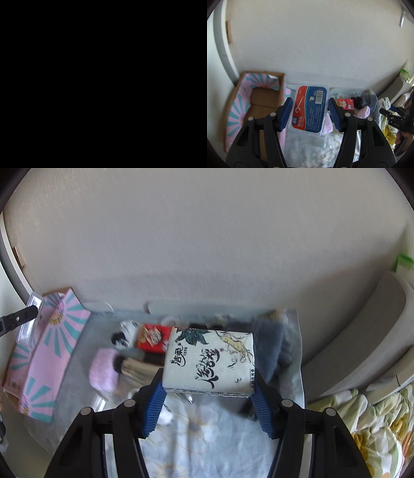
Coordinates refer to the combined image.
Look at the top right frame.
**For this image, determine the depth of the open cardboard box at <264, 100>. I need it in centimetres.**
26.2 centimeters, roughly.

**Guess how far the surface at <284, 63> is from the lens. I need it in centimetres.**
Maybe 23.5 centimeters.

**Camera-wise, the surface at <260, 127> or the surface at <314, 117>, which is closer?**
Pretty sure it's the surface at <260, 127>.

